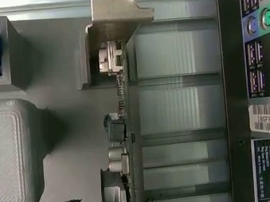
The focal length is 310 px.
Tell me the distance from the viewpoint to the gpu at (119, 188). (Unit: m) 0.141 m
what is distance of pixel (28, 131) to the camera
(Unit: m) 0.073 m
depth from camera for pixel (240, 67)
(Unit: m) 0.218 m
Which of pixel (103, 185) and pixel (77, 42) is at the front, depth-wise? Pixel (103, 185)
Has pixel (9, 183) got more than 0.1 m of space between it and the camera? No
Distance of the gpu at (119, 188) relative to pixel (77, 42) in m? 0.113 m
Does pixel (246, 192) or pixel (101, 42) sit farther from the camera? Pixel (246, 192)
